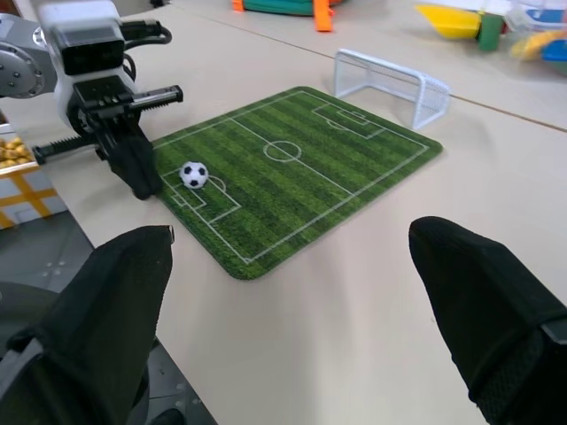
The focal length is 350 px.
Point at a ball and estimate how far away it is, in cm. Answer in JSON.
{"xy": [193, 173], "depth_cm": 28.1}
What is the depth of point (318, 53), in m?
0.518
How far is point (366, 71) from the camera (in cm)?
46.1
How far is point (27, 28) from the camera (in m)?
0.315
